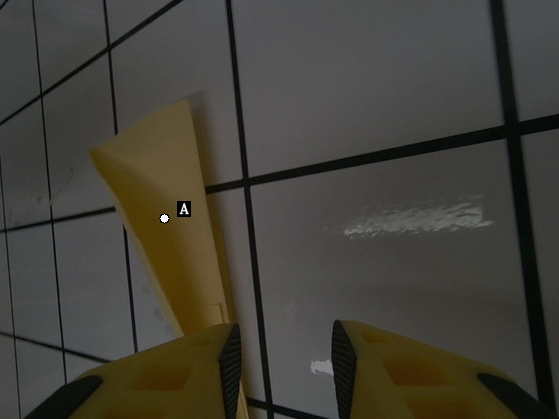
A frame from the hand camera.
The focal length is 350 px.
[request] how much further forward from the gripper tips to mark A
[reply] Something like 3.6 inches.
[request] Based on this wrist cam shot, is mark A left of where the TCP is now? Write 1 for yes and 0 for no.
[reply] 1
